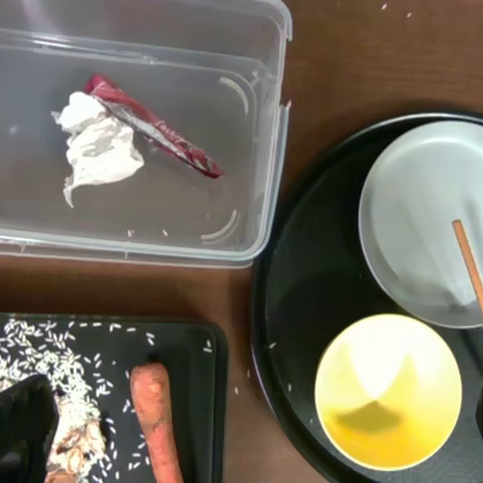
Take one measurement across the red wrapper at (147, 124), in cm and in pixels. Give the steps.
Actual size: about 13.1 cm
Edge pixels: (89, 80), (216, 176)
Size in pixels = sqrt((216 - 89)^2 + (176 - 80)^2) = 159 px
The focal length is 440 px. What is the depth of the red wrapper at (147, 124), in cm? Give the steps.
Depth = focal length * actual size / size in pixels = 440 * 13.1 / 159 = 36.3 cm
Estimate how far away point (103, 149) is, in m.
0.346
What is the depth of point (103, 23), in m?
0.360
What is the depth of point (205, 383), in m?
0.369
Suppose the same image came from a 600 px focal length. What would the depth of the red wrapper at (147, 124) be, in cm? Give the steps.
Depth = focal length * actual size / size in pixels = 600 * 13.1 / 159 = 49.4 cm
